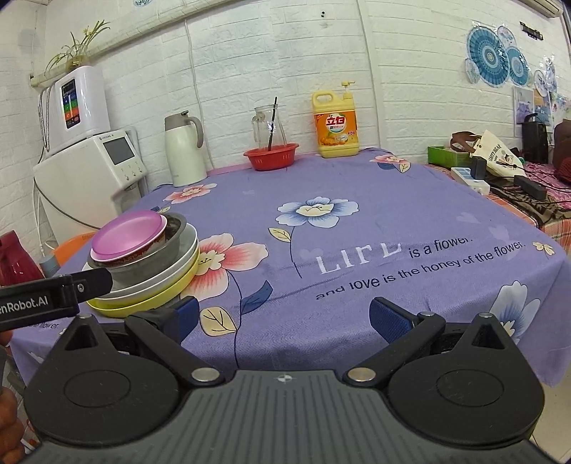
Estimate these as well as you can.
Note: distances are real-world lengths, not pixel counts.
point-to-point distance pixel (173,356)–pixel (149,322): 26 millimetres
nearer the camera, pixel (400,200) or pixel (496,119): Pixel (400,200)
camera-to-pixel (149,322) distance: 81 millimetres
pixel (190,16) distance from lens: 715 millimetres
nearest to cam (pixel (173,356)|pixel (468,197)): Pixel (173,356)
